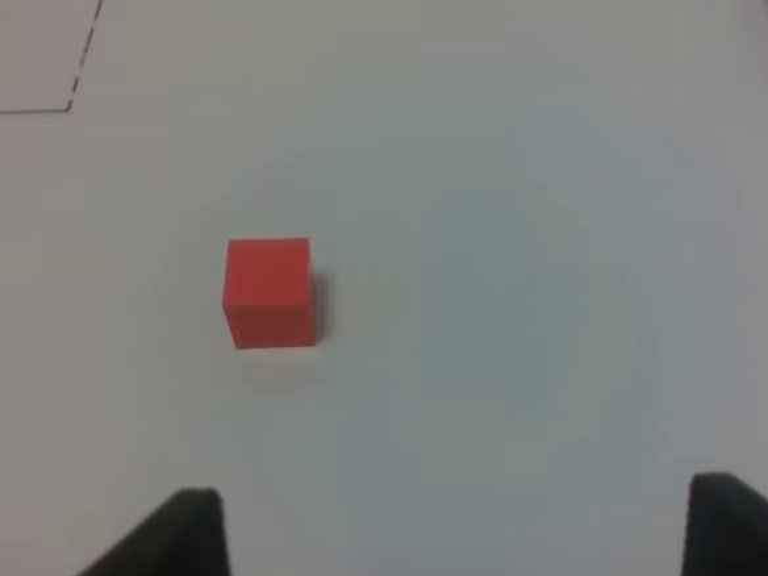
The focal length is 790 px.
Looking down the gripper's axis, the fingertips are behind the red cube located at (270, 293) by 25.8 cm.
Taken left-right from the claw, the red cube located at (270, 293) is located 7.5 cm left.
